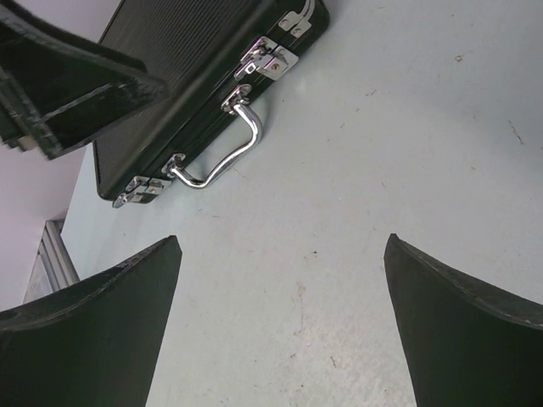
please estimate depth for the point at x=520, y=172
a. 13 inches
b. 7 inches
b. 7 inches
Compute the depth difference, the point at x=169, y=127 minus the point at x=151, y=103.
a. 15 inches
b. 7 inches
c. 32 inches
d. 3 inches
d. 3 inches
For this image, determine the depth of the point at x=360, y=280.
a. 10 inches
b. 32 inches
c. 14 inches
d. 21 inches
a. 10 inches
